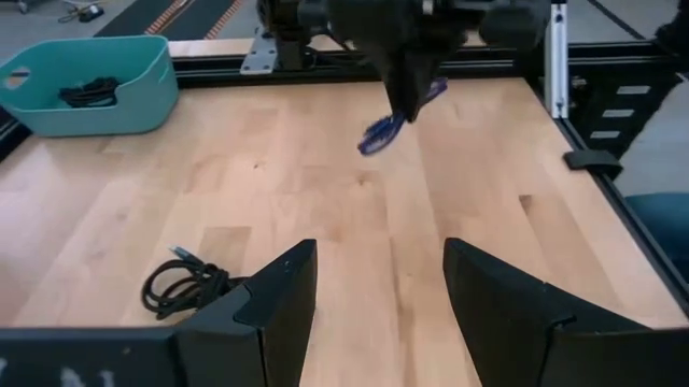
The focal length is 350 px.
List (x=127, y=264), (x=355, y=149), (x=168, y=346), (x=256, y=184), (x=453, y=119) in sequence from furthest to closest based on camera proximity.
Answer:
1. (x=453, y=119)
2. (x=355, y=149)
3. (x=256, y=184)
4. (x=127, y=264)
5. (x=168, y=346)

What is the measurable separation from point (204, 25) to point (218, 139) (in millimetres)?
2904

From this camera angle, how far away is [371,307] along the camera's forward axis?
0.291 metres

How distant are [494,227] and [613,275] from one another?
0.342 ft

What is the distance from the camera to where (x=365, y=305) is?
292 mm

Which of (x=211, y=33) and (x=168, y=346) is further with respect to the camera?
(x=211, y=33)

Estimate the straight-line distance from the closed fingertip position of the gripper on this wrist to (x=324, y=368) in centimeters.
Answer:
18.8

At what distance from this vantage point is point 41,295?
0.311 metres

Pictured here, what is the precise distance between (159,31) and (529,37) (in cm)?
329.0

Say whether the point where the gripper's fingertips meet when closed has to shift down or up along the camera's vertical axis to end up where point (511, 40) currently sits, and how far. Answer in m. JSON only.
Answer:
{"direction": "up", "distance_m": 0.112}

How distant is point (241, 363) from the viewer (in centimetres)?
5.1

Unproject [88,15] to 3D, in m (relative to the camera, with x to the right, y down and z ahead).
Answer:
(-2.313, -1.623, 3.085)

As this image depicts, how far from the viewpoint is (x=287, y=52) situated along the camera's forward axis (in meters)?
0.521

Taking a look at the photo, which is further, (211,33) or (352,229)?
(211,33)

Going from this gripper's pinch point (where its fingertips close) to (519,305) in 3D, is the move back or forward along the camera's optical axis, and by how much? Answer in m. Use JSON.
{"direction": "back", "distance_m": 0.043}

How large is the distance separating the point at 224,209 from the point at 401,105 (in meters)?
0.214

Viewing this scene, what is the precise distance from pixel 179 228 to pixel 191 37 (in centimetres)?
284.7

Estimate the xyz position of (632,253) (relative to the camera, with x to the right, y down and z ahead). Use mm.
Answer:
(262, 52, 317)

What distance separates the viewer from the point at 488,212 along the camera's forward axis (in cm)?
35.6

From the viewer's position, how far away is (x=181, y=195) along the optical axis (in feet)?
1.279

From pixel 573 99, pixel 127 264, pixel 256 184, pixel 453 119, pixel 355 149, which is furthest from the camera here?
pixel 573 99

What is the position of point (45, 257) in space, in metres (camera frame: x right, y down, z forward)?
(-0.296, 0.060, 0.338)

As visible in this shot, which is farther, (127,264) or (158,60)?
(158,60)

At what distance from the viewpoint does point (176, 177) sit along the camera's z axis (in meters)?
0.410

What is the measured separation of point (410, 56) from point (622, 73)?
0.463 metres

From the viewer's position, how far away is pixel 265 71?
532 millimetres

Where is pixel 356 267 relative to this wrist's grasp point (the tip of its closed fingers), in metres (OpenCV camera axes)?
(-0.001, 0.045, 0.209)
